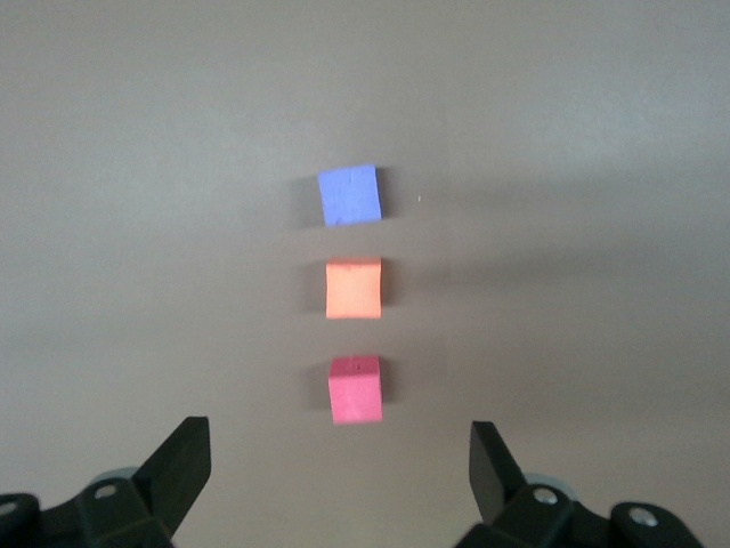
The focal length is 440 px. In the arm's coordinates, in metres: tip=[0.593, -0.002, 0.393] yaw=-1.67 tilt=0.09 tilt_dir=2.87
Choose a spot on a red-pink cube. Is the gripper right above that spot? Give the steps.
Red-pink cube: pixel (355, 391)
Where the gripper would land: (364, 280)
Offset right in the image ≈ -0.013 m
Offset up in the image ≈ -0.133 m
Image right, in the arm's axes = (cos(yaw), sin(yaw)) = (cos(-1.67), sin(-1.67)) = (-0.099, -0.995)
Image up, in the arm's axes = (-sin(yaw), cos(yaw)) = (0.995, -0.099)
Move = offset right * image right + offset up * image up = -0.013 * (-0.099, -0.995) + (-0.133) * (0.995, -0.099) = (-0.131, 0.026) m
Target = tip + move = (0.593, -0.002) + (-0.131, 0.026) = (0.462, 0.024) m
Distance to move = sqrt((-0.131)^2 + 0.026^2) = 0.134 m
Lined up (within 0.02 m)? 0.134 >= 0.02, so no
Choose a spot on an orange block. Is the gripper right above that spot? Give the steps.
Orange block: pixel (353, 289)
Where the gripper would land: (364, 280)
Offset right in the image ≈ -0.012 m
Offset up in the image ≈ -0.009 m
Image right, in the arm's axes = (cos(yaw), sin(yaw)) = (cos(-1.67), sin(-1.67)) = (-0.099, -0.995)
Image up, in the arm's axes = (-sin(yaw), cos(yaw)) = (0.995, -0.099)
Move = offset right * image right + offset up * image up = -0.012 * (-0.099, -0.995) + (-0.009) * (0.995, -0.099) = (-0.008, 0.013) m
Target = tip + move = (0.593, -0.002) + (-0.008, 0.013) = (0.585, 0.011) m
Distance to move = sqrt((-0.008)^2 + 0.013^2) = 0.015 m
Lined up (within 0.02 m)? 0.015 < 0.02, so yes
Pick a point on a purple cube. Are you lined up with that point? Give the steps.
Purple cube: pixel (348, 194)
Where the gripper would land: (364, 280)
Offset right in the image ≈ -0.014 m
Offset up in the image ≈ 0.095 m
Image right, in the arm's axes = (cos(yaw), sin(yaw)) = (cos(-1.67), sin(-1.67)) = (-0.099, -0.995)
Image up, in the arm's axes = (-sin(yaw), cos(yaw)) = (0.995, -0.099)
Move = offset right * image right + offset up * image up = -0.014 * (-0.099, -0.995) + 0.095 * (0.995, -0.099) = (0.096, 0.005) m
Target = tip + move = (0.593, -0.002) + (0.096, 0.005) = (0.689, 0.003) m
Distance to move = sqrt(0.096^2 + 0.005^2) = 0.096 m
Lined up (within 0.02 m)? 0.096 >= 0.02, so no
